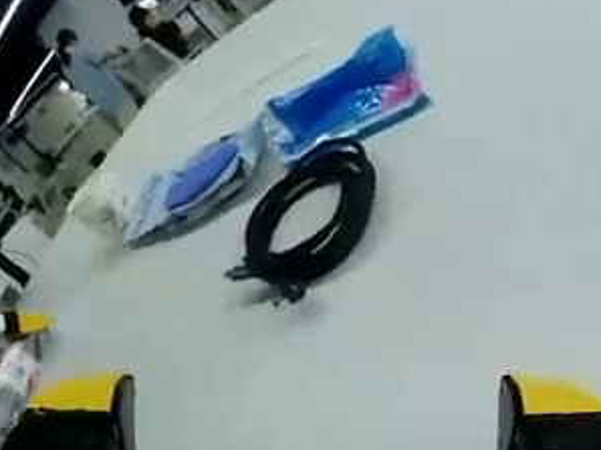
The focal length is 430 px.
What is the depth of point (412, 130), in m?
0.28
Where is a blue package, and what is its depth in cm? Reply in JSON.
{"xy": [372, 91], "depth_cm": 32.2}
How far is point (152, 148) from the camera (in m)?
0.74
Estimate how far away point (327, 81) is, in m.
0.34
